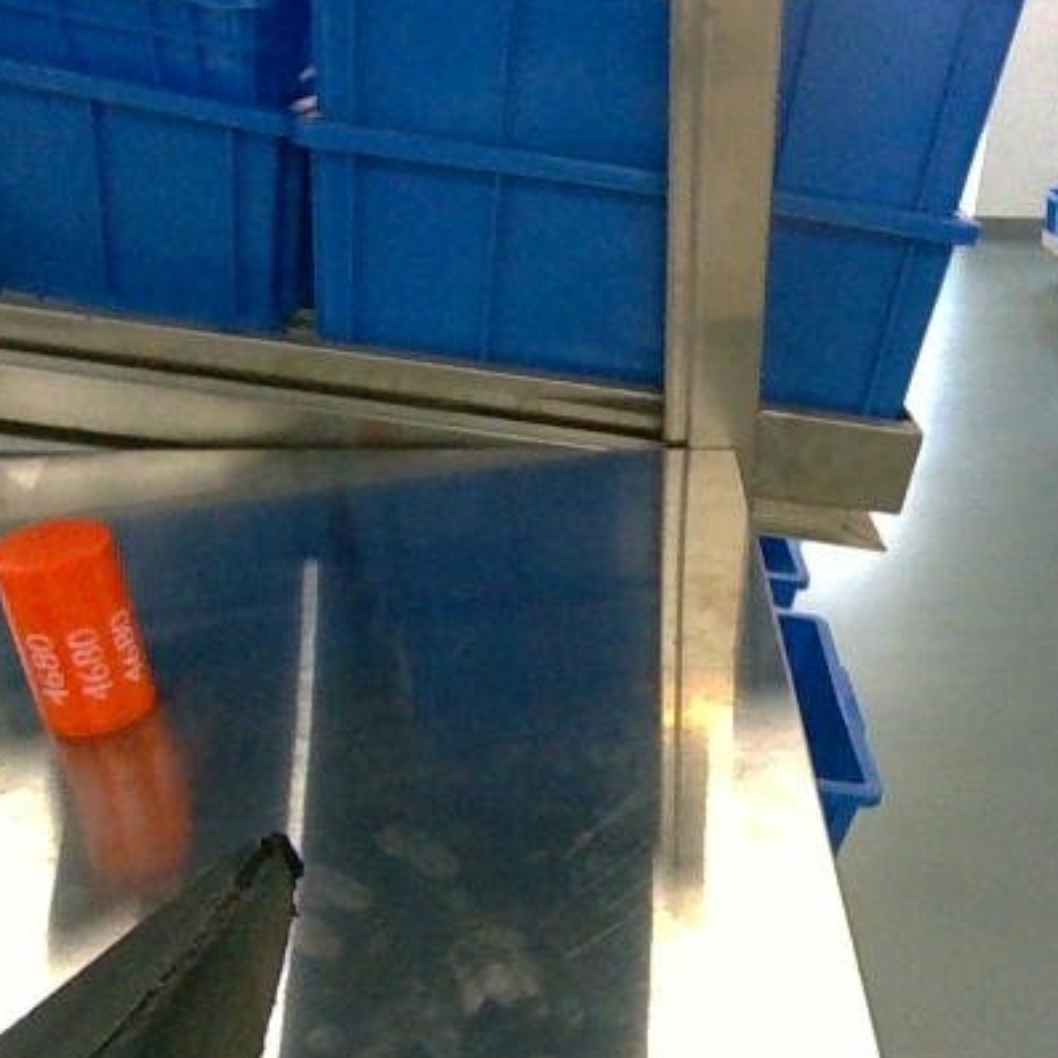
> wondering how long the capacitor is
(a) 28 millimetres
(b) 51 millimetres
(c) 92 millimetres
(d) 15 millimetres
c
